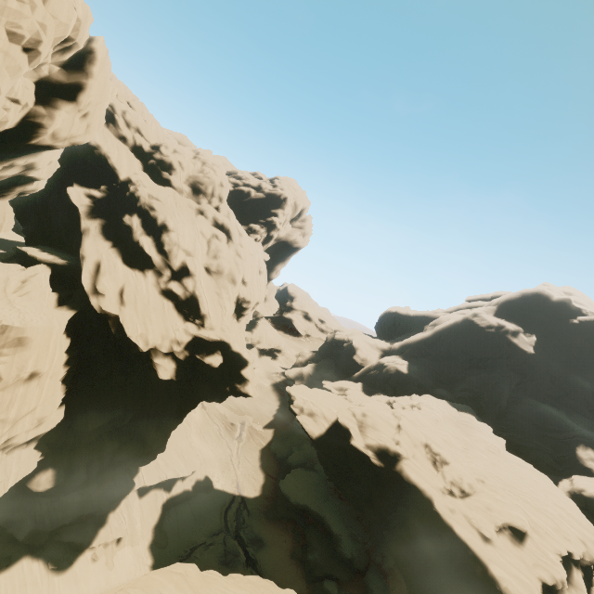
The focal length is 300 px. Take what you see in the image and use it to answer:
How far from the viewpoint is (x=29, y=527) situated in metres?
24.7

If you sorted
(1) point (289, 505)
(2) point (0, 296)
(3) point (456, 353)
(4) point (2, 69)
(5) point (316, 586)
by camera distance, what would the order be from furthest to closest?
(3) point (456, 353), (1) point (289, 505), (5) point (316, 586), (2) point (0, 296), (4) point (2, 69)

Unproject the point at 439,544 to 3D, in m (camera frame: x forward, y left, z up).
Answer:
(28.77, -13.80, -23.96)

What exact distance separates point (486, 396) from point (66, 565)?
62151 millimetres

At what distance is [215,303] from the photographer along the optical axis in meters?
36.1

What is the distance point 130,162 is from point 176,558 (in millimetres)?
47831

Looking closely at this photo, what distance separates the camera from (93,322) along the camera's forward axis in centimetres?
2838

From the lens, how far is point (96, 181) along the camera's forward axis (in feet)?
122

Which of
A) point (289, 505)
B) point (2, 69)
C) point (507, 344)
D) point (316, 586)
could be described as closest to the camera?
point (2, 69)

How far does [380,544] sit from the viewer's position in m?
33.3

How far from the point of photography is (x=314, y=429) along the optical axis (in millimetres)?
38750

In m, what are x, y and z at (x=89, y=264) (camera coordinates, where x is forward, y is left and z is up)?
(29.55, 20.64, 3.19)

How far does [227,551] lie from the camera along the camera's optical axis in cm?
3556

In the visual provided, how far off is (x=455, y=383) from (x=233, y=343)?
160ft

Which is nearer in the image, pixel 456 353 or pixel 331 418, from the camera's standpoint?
pixel 331 418

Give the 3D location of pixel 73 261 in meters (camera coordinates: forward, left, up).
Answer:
(30.36, 22.82, 3.65)

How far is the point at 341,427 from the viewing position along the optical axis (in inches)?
1575

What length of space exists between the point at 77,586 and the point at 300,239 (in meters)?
65.0

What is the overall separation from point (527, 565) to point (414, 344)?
45926 mm

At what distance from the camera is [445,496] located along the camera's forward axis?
1231 inches

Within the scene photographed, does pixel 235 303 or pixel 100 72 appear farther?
pixel 235 303

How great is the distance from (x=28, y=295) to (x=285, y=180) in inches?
2204
